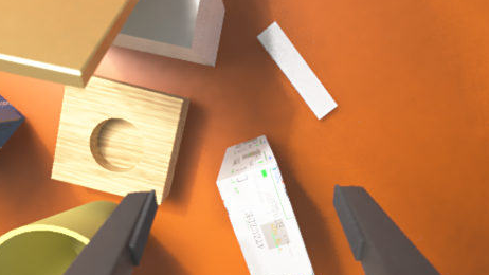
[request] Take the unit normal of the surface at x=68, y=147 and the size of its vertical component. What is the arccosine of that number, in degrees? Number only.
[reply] 0
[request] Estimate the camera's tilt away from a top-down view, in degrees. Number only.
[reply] 7
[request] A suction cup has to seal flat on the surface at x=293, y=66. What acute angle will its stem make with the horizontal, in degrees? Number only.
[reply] 90
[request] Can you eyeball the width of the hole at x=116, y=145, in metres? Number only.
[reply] 0.04
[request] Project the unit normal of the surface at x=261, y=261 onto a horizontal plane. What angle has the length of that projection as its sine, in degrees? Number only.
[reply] 0
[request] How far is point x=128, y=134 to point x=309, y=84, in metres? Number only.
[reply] 0.13
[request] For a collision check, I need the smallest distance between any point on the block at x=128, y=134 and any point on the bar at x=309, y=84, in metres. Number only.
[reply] 0.07
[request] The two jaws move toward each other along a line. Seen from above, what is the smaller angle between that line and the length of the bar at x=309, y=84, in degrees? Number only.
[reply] 53
